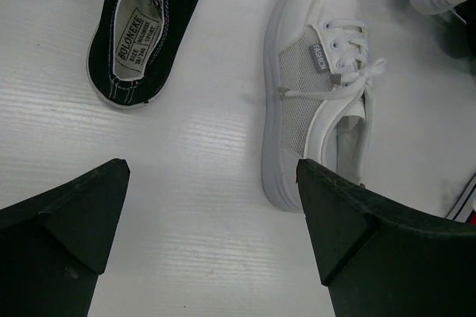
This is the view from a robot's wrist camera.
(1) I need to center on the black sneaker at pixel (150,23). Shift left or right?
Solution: left
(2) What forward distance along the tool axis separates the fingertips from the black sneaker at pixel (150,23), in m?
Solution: approximately 0.150 m
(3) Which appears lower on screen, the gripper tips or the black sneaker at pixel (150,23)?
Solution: the gripper tips
